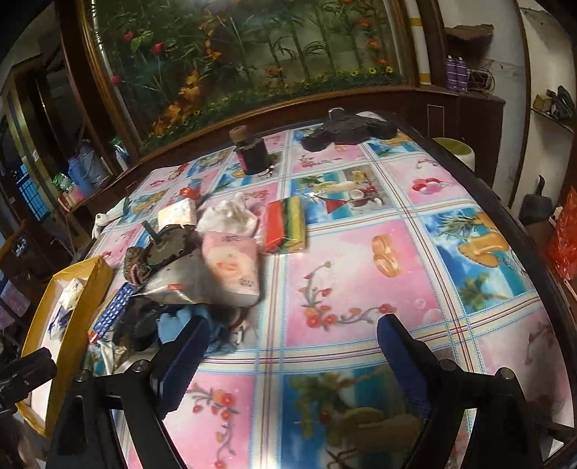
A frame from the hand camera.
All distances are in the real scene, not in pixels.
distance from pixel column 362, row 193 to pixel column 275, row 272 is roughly 0.152 m
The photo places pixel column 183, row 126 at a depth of 1.213 m.
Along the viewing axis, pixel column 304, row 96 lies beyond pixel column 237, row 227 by 0.839 m.
